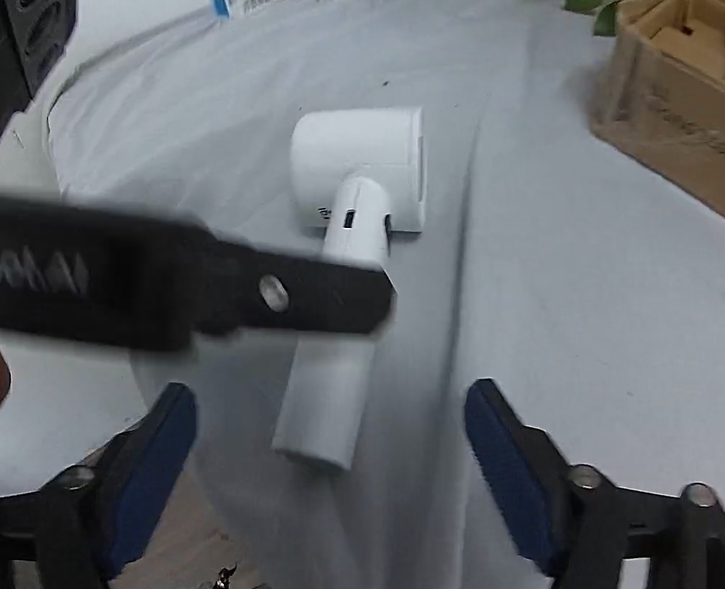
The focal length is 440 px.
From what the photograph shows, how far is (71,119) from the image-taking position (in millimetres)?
336

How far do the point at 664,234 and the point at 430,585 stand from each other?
0.197 m

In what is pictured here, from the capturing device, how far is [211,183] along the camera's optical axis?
0.240m

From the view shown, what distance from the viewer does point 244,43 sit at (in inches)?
14.34

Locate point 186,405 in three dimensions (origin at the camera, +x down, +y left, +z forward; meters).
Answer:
(0.029, 0.045, 0.105)

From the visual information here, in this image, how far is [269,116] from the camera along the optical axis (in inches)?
10.81

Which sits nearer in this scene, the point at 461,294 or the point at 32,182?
the point at 461,294

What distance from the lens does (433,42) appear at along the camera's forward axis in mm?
328

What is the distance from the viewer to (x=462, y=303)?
0.599ft

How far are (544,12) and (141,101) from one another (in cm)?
41.7

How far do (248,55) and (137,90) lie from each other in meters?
0.110

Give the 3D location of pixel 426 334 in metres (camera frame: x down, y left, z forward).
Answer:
(0.016, -0.026, 0.176)

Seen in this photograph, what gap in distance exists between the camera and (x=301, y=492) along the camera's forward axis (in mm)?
144

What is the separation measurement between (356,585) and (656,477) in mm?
114

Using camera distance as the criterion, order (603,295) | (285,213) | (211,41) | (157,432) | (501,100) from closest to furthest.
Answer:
1. (157,432)
2. (603,295)
3. (285,213)
4. (501,100)
5. (211,41)

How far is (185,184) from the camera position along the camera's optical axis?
9.57 inches

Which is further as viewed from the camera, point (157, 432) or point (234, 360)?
point (234, 360)

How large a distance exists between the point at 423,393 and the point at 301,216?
102mm

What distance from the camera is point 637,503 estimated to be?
0.224ft

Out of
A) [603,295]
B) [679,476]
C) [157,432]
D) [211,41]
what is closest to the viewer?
[157,432]

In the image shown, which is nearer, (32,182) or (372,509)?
(372,509)

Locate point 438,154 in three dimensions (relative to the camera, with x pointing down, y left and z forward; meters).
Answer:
(-0.078, -0.043, 0.238)

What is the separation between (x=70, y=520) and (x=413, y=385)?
0.418 ft
